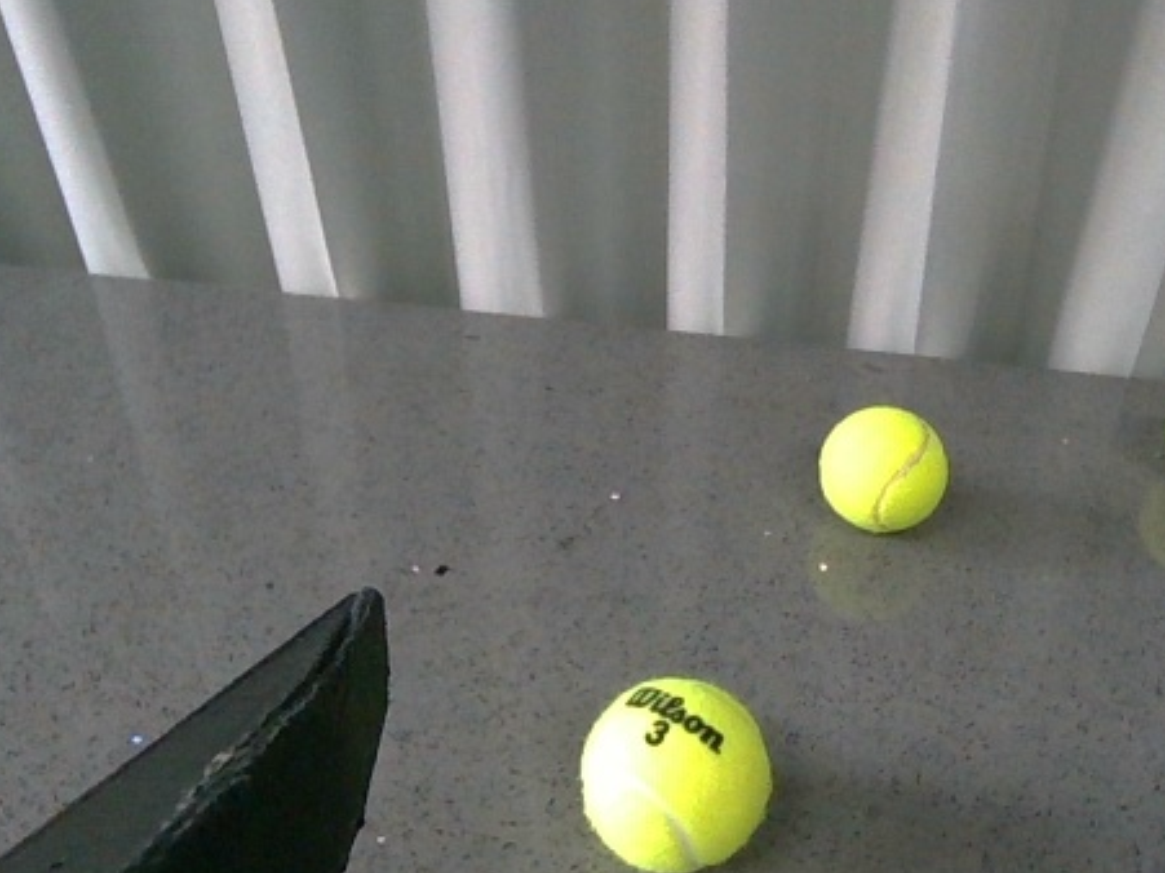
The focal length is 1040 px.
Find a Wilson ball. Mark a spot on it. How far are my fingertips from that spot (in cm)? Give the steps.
Where the fingertips would meet: at (797, 636), depth ≈ 10.2 cm
Wilson ball: at (675, 770), depth ≈ 34.4 cm
Ahead = object depth - fingertip depth = 34.4 - 10.2 = 24.2 cm
Right of the fingertips ≈ -1.9 cm
Down from the fingertips ≈ 9.6 cm
Straight-line distance = √(ahead² + right² + down²) = √(24.2² + (-1.9)² + 9.6²) = 26.1 cm
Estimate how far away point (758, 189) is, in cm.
68.5
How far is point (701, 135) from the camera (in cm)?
67.0
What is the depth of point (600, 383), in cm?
68.0
